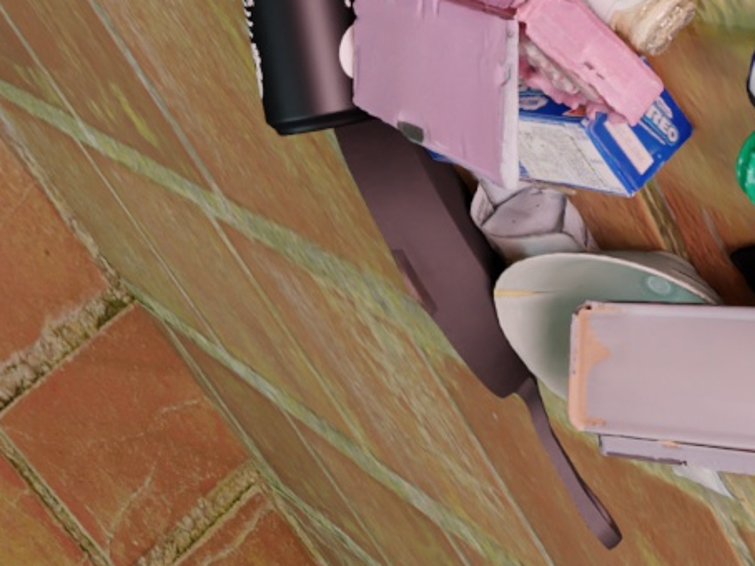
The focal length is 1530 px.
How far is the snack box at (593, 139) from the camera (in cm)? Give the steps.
Edges: (514, 126), (693, 133)
True size ≈ 10.5 cm
Apparent size = √((693 − 514)² + (133 − 126)²) = 179 px
Depth = focal length × true size ÷ apparent size = 1530 × 10.5 ÷ 179 = 89.7 cm
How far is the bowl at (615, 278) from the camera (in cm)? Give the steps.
Edges: (522, 362), (685, 261)
True size ≈ 11.5 cm
Apparent size = √((685 − 522)² + (362 − 261)²) = 192 px
Depth = focal length × true size ÷ apparent size = 1530 × 11.5 ÷ 192 = 91.6 cm
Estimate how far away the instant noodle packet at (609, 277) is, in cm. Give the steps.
Edges: (479, 184), (718, 301)
True size ≈ 18.3 cm
Apparent size = √((718 − 479)² + (301 − 184)²) = 266 px
Depth = focal length × true size ÷ apparent size = 1530 × 18.3 ÷ 266 = 105.3 cm
